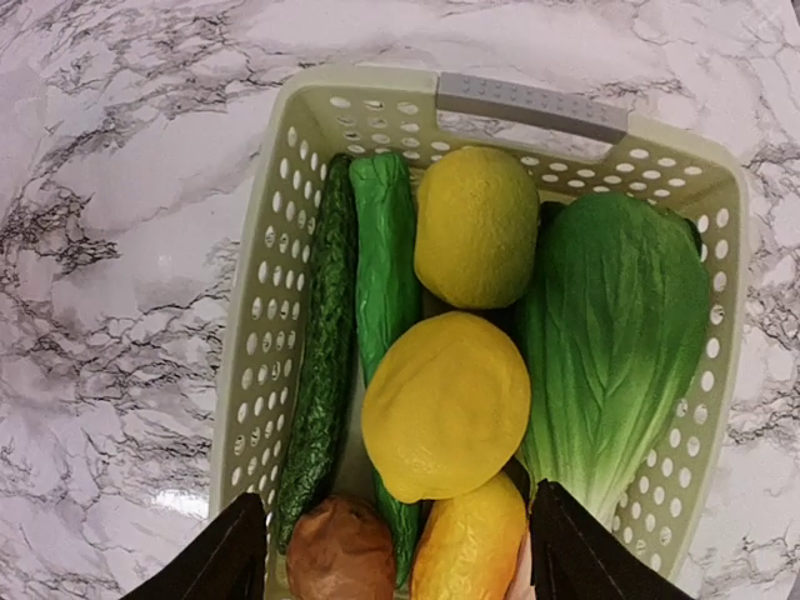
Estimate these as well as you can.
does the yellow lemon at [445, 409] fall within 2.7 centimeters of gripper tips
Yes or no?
no
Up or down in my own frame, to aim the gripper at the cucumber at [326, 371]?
down
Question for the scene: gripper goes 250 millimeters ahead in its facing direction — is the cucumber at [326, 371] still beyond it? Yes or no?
no
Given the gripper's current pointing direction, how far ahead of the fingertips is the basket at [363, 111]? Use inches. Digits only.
5.4
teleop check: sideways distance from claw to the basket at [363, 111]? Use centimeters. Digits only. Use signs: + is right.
-1.2
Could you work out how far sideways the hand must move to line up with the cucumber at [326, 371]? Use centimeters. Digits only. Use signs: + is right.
-3.1
